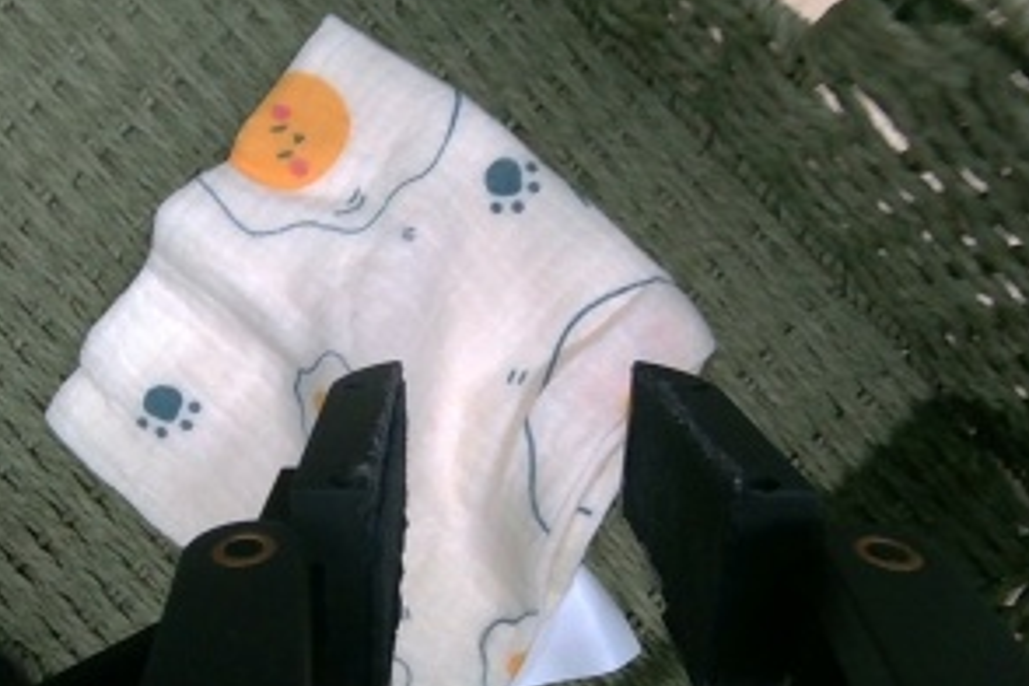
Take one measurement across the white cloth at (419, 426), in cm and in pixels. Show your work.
Actual span ≈ 13.9 cm
Opposite edges: (169, 205), (575, 564)
Span in the image = √((575 − 169)² + (564 − 205)²) = 542 px
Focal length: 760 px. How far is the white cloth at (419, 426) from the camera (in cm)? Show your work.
Depth = focal length × actual span ÷ span in the image = 760 × 13.9 ÷ 542 = 19.5 cm
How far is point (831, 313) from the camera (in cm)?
21.5
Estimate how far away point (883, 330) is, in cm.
21.3
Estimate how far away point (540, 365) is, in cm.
20.3
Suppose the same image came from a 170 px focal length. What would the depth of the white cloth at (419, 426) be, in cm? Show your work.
Depth = focal length × actual span ÷ span in the image = 170 × 13.9 ÷ 542 = 4.4 cm
